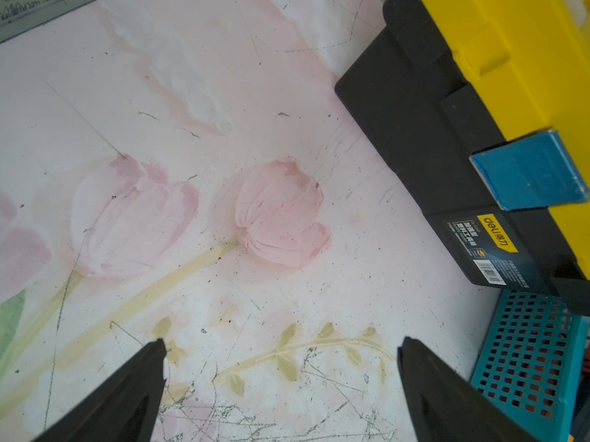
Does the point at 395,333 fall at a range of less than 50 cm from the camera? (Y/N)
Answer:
Y.
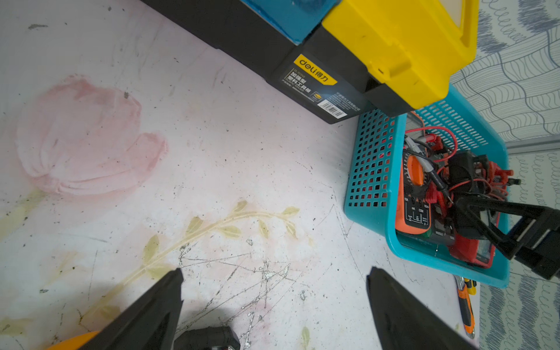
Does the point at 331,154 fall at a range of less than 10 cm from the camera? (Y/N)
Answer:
N.
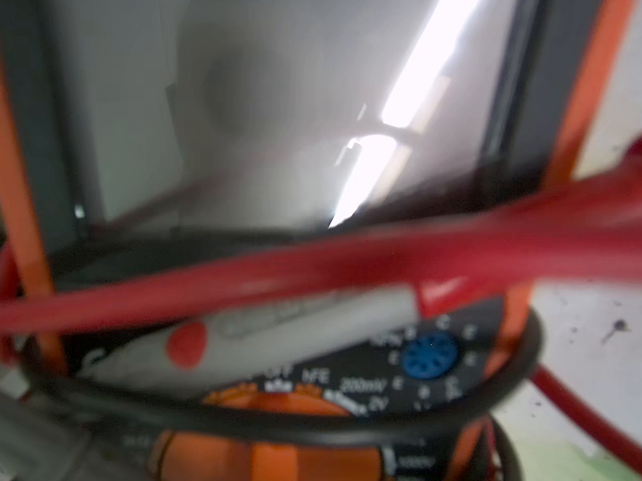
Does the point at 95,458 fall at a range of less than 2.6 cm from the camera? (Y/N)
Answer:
N.
